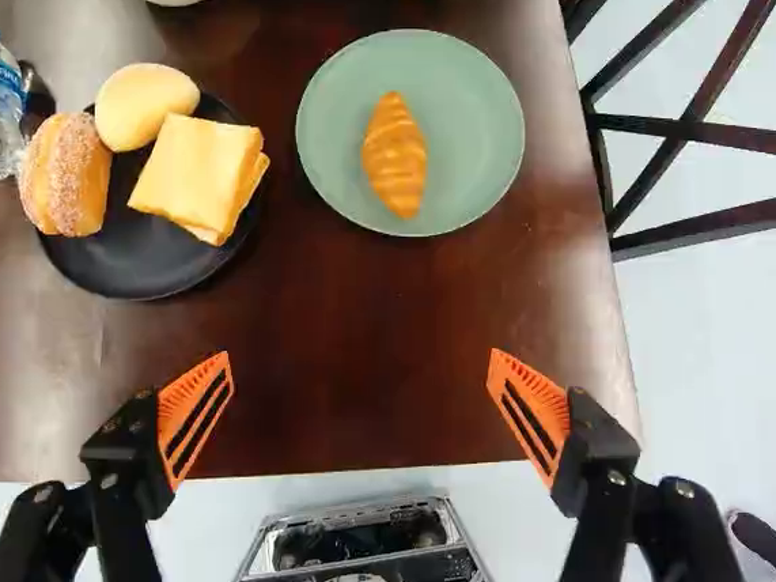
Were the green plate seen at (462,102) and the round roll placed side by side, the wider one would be the green plate.
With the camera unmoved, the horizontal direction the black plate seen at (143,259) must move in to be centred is right.
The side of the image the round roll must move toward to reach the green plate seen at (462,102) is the right.
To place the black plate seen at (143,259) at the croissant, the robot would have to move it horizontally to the right in the image.
